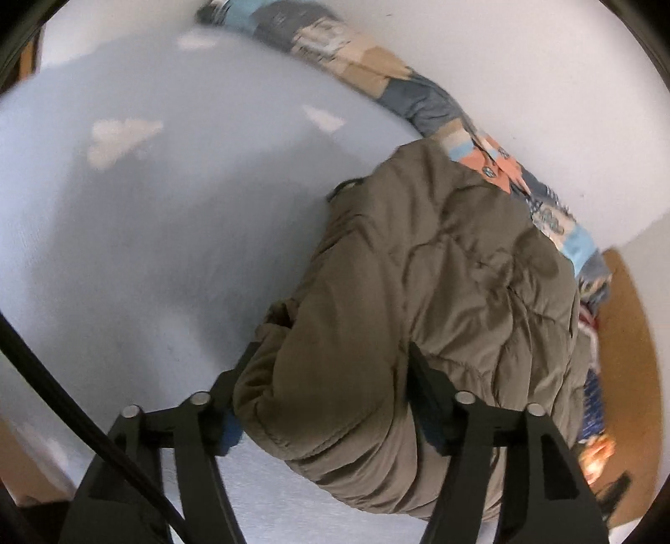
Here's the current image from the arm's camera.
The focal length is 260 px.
### Depth of the spot at (370, 308) from the viewer? (Unit: cm) Number only.
10.7

### What is the depth value of the spot at (478, 232)? (Unit: cm) Number only.
18.4

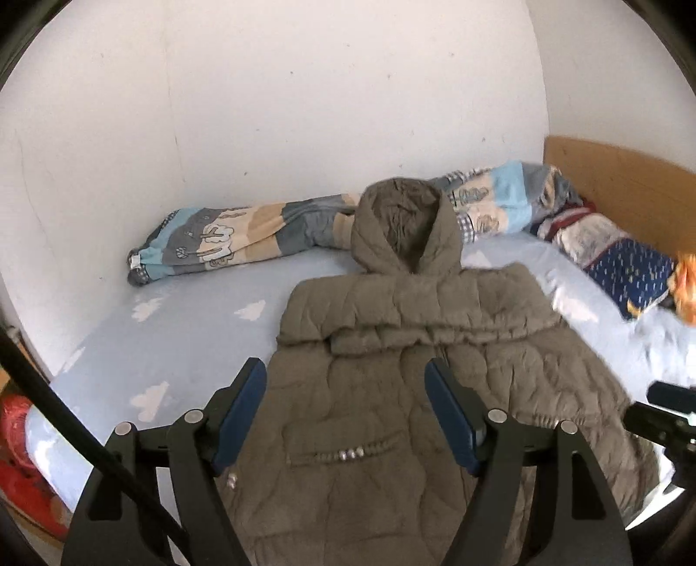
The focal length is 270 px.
### Depth of the spot at (387, 151) from the viewer? (Unit: cm) Number only.
110.9

### What is the depth value of the spot at (549, 241)? (Unit: cm) Number only.
74.0

